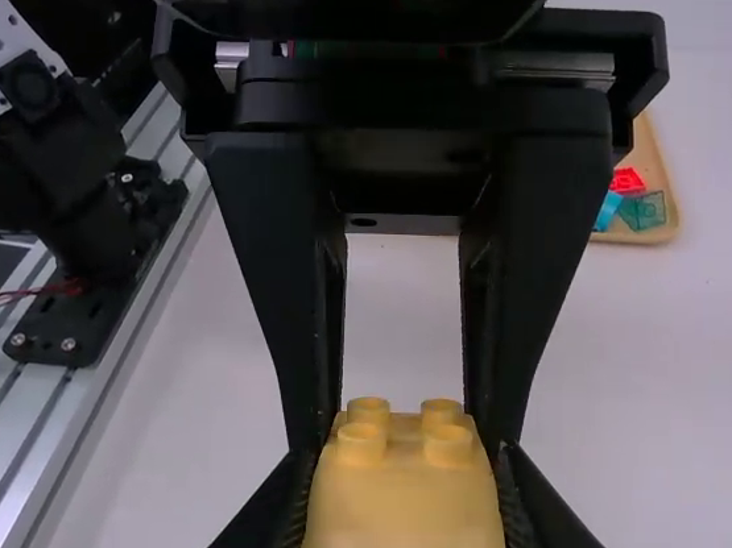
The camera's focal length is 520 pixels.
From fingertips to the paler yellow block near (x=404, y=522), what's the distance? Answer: The fingertips are 1.4 centimeters from the paler yellow block near (x=404, y=522).
